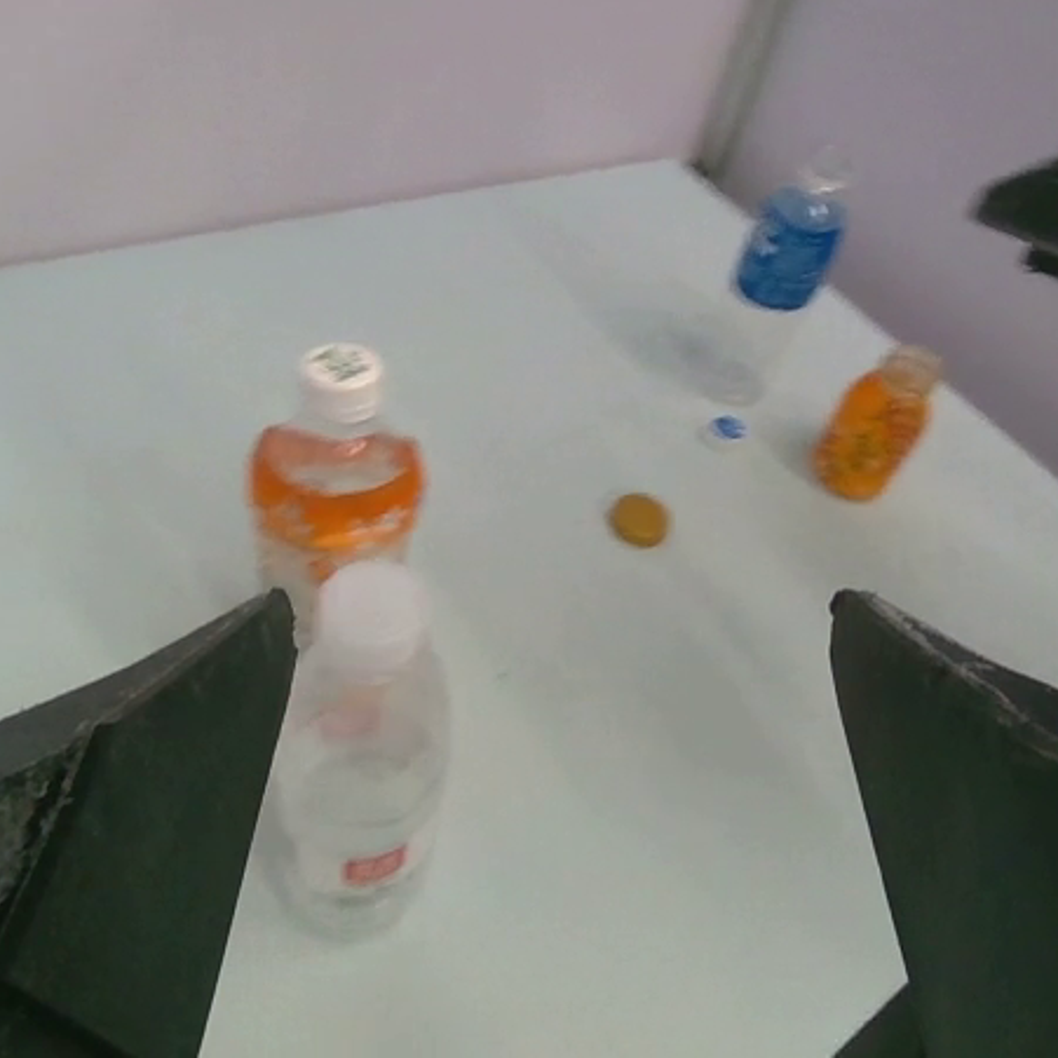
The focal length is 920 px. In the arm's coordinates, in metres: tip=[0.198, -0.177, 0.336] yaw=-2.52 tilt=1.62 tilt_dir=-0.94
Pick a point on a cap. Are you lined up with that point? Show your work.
Cap: pixel (341, 376)
Where the gripper would land if lowered vertically: (399, 1055)
Gap right in the image: about -0.059 m
Gap up in the image: about 0.174 m
Image right, in the arm's axes = (cos(yaw), sin(yaw)) = (cos(-2.52), sin(-2.52)) = (-0.813, -0.582)
Image up, in the arm's axes = (-sin(yaw), cos(yaw)) = (0.582, -0.813)
Move = gap right * image right + gap up * image up = -0.059 * (-0.813, -0.582) + 0.174 * (0.582, -0.813) = (0.149, -0.107) m
Target = tip + move = (0.198, -0.177) + (0.149, -0.107) = (0.347, -0.284) m
Distance to move = sqrt(0.149^2 + (-0.107)^2) = 0.183 m
Lined up (within 0.02 m)? 0.183 >= 0.02, so no
